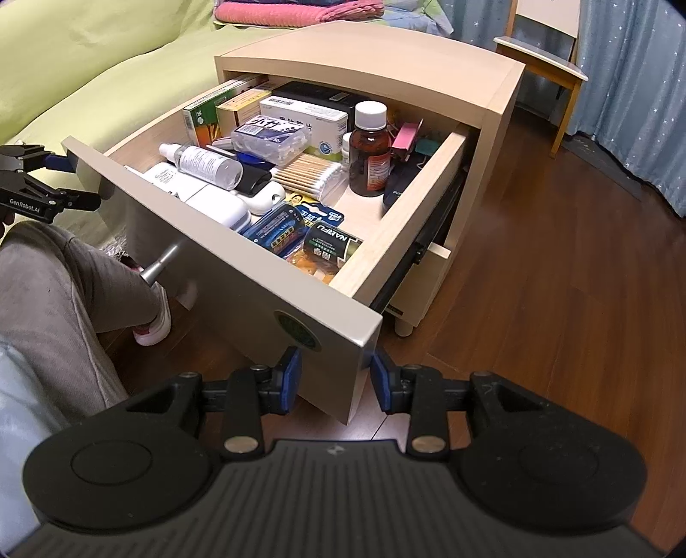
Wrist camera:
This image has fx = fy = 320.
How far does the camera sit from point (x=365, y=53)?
Around 330 mm
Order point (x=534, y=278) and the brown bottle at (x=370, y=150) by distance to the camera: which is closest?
The brown bottle at (x=370, y=150)
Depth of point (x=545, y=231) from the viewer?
Around 808 mm
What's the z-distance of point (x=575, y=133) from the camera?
Around 1120 mm
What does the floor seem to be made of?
Dark brown wood or wood-look boards
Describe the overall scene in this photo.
An open drawer in a light-coloured cabinet holds a jumble of small boxes, bottles, batteries and other household items. A pale green sofa stands behind it on the left, and a chair and blue curtains are at the upper right. A person's leg in grey trousers and parts of black grippers are also in view.
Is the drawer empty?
No, the drawer is filled with many small items.
